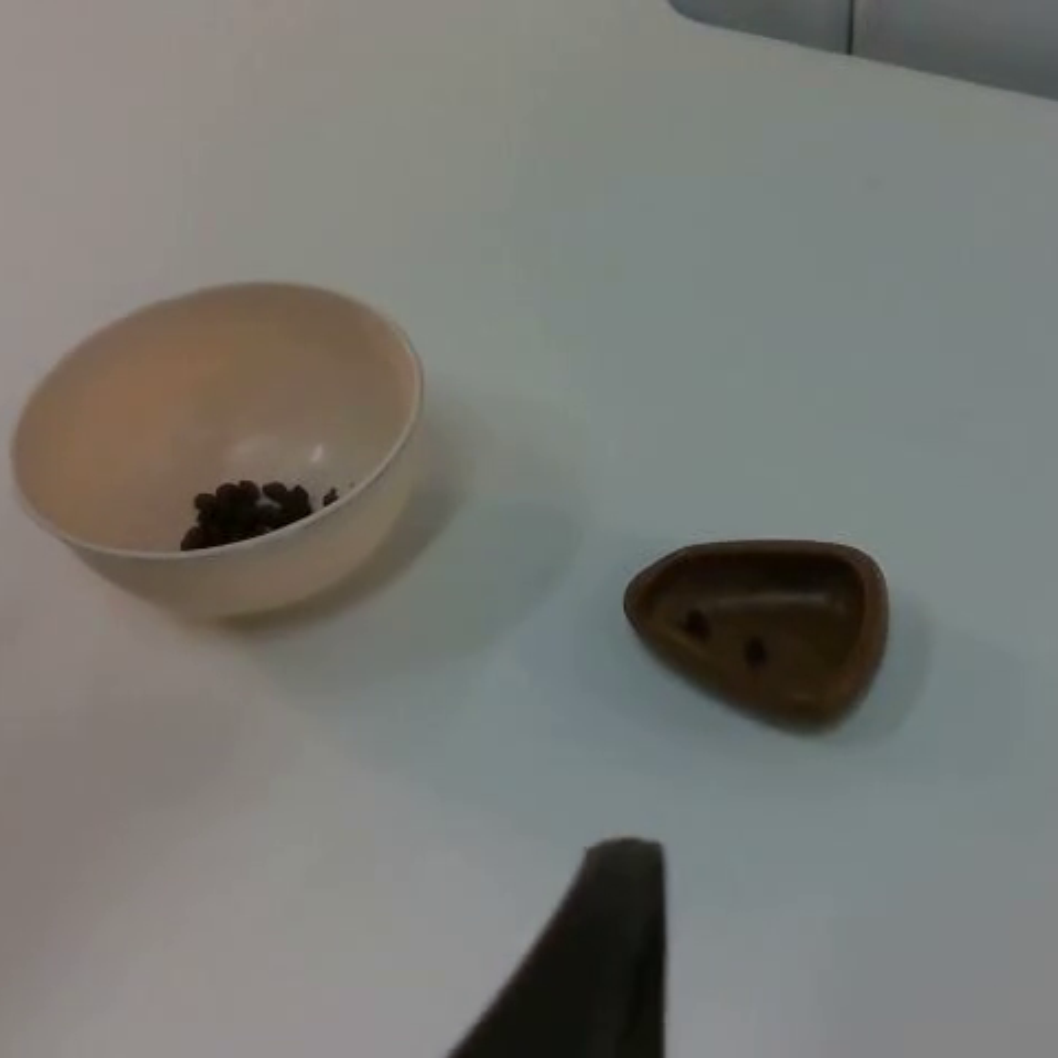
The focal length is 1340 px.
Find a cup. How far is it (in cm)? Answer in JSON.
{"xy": [761, 622], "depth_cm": 48.5}
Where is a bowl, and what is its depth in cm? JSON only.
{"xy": [221, 408], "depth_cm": 54.9}
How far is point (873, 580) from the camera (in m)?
0.47
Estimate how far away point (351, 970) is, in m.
0.41
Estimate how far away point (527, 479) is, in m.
0.55
